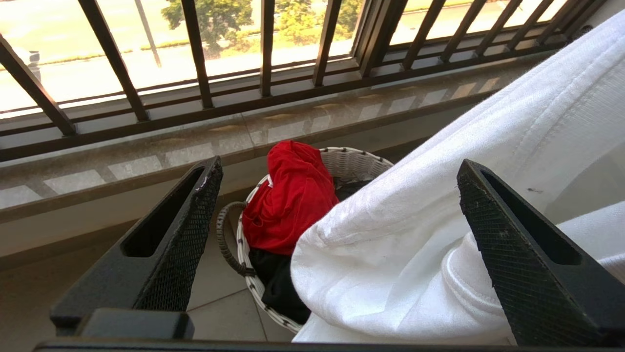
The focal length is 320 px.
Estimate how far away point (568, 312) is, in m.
0.066
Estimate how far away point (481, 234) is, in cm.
10.3
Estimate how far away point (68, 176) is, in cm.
58.8
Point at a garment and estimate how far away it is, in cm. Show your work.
Location: (272, 264)
Edges: (265, 251), (290, 318)
Span in pixels = sqrt((290 - 265)^2 + (318 - 251)^2) = 72 px
Physical span ≈ 12.0 cm
Distance = focal length * physical span / span in pixels = 320 * 12.0 / 72 = 53.3 cm
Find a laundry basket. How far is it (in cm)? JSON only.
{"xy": [352, 164], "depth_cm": 68.8}
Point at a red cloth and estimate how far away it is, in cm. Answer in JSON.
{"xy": [287, 207], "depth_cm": 54.7}
